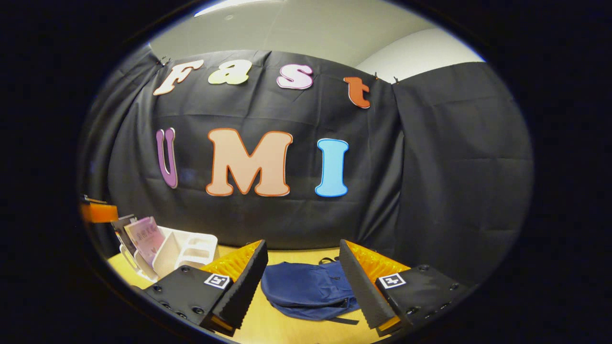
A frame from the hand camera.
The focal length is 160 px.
* **distance from camera to the schoolbag at (306, 289):** 37.5 centimeters.
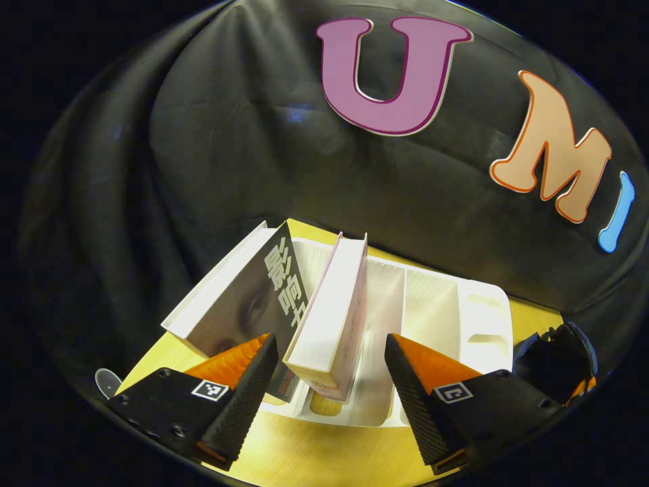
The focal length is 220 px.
* **distance from camera to the spot at (253, 155):** 43.3 centimeters.
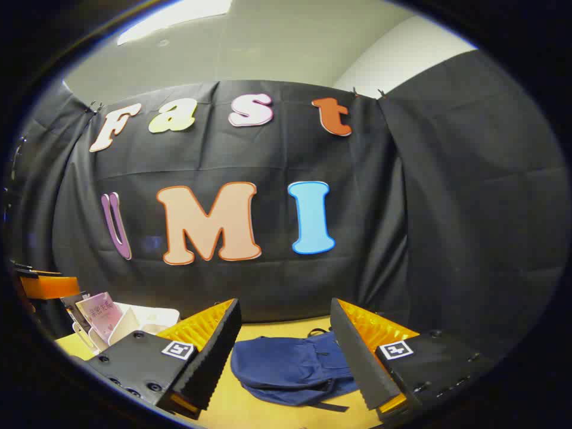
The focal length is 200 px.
* **distance from camera to the spot at (306, 95):** 79.2 centimeters.
